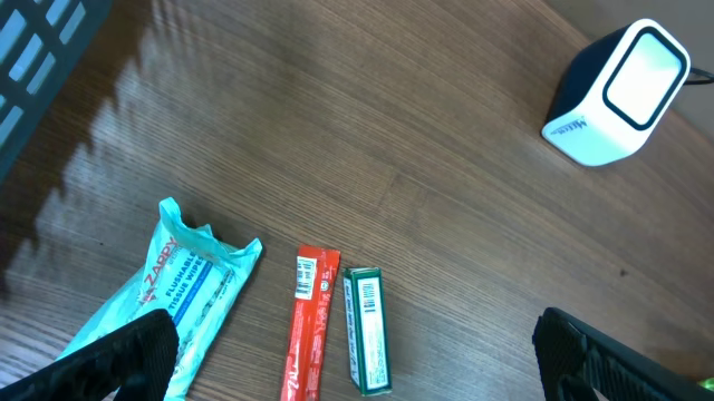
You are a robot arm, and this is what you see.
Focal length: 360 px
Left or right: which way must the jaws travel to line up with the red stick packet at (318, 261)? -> For the red stick packet at (318, 261), it's left.
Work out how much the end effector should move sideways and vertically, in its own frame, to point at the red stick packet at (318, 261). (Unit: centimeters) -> Shift 3.2 centimeters left and 10.2 centimeters down.
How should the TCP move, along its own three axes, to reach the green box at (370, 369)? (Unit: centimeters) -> It's 1.0 centimeters right, 16.2 centimeters down and 11.9 centimeters forward in the gripper's frame.
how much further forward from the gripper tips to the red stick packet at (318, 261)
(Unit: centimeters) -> Still 17.4 centimeters.
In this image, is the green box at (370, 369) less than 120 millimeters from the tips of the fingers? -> no
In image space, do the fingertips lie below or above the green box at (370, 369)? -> In the photo, the fingertips are above the green box at (370, 369).
